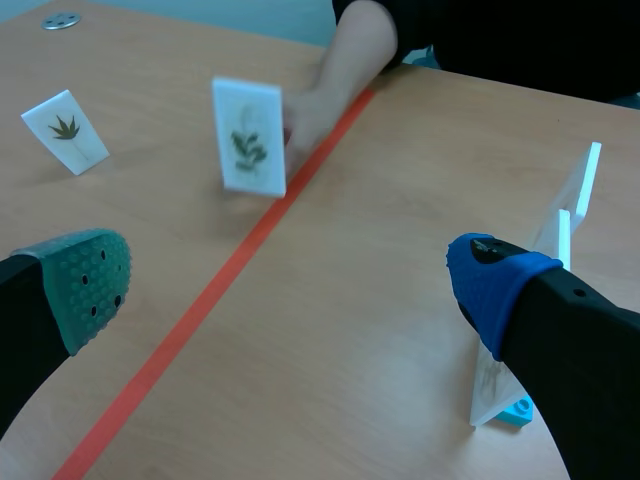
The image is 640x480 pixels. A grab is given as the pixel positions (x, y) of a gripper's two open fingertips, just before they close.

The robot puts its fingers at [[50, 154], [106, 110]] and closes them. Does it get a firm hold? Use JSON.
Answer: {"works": false, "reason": "misses"}

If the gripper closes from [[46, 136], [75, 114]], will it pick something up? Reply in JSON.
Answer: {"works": false, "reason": "too_narrow"}

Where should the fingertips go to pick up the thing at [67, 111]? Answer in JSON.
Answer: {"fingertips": [[32, 147], [88, 105]]}

